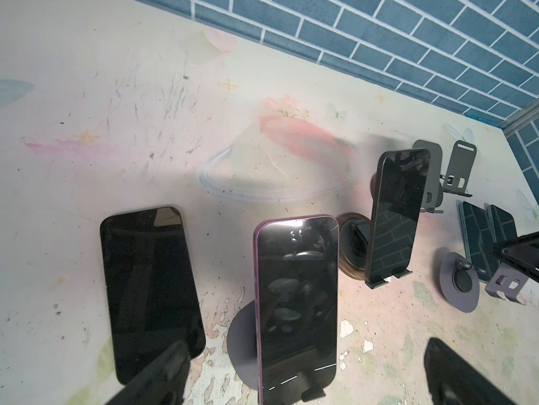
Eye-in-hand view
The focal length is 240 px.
Q: Which of the image's two halves, right or left, should you print if you want the black phone at pixel (146, 289) in the print?
A: Left.
Q: Is it wrong to say that the purple-edged phone at pixel (297, 292) sits left of the black phone at pixel (146, 289) from the camera's point of view?
A: Yes.
